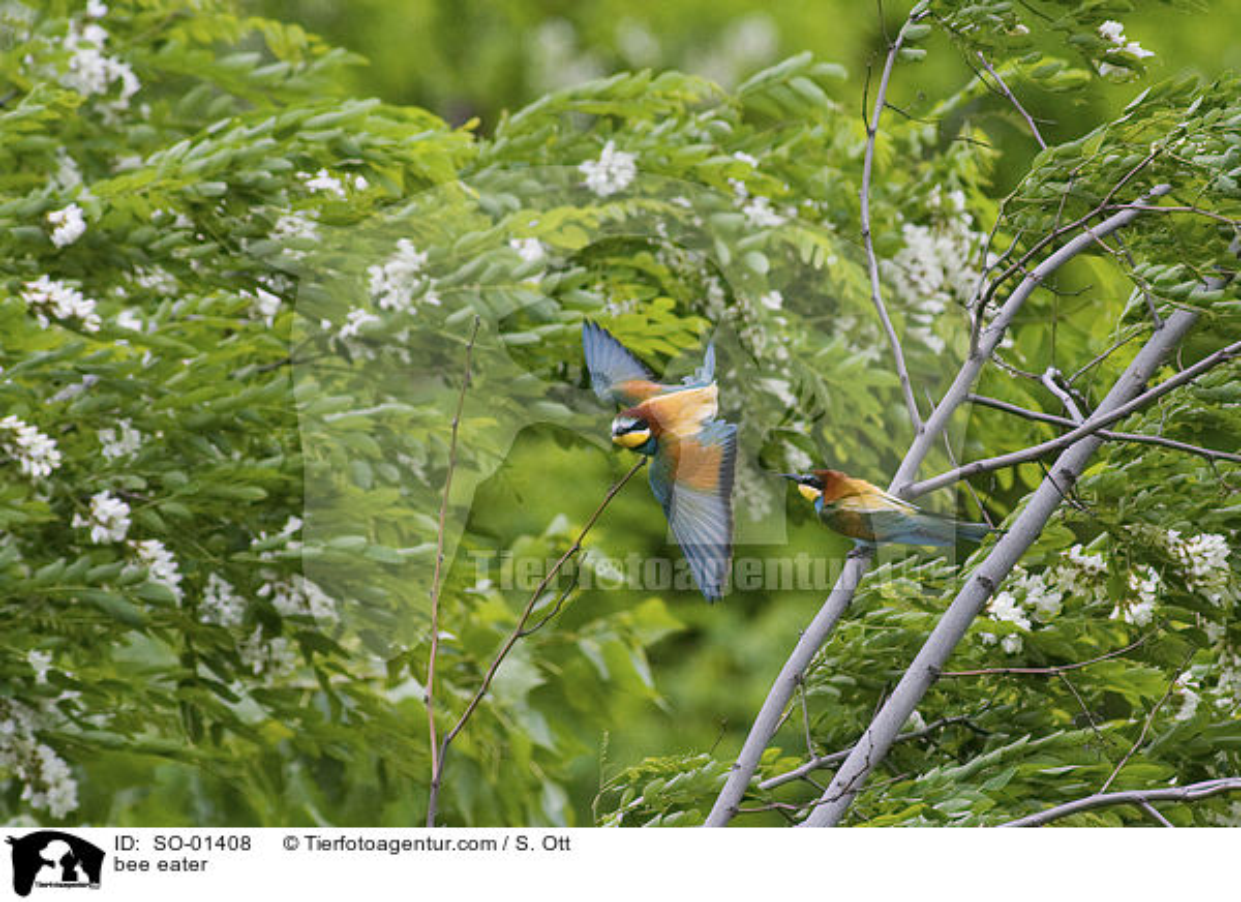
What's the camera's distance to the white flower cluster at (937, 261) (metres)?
1.6
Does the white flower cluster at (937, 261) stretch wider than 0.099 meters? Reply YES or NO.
NO.
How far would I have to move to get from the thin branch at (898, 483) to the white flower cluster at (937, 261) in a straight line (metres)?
0.3
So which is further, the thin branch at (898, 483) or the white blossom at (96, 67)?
white blossom
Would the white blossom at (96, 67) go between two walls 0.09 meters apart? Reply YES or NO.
YES.
